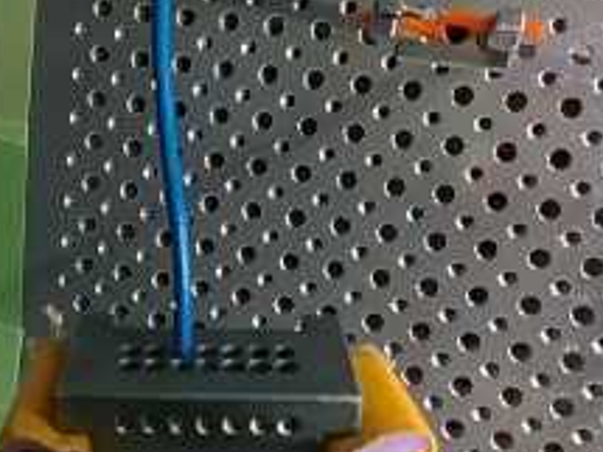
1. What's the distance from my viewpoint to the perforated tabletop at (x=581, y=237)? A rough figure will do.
35 cm
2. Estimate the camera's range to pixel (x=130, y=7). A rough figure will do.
37 cm
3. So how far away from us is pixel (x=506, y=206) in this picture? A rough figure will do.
36 cm
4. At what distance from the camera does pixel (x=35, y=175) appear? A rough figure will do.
40 cm
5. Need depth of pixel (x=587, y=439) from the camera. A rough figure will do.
37 cm
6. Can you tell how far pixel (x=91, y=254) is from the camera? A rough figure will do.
40 cm
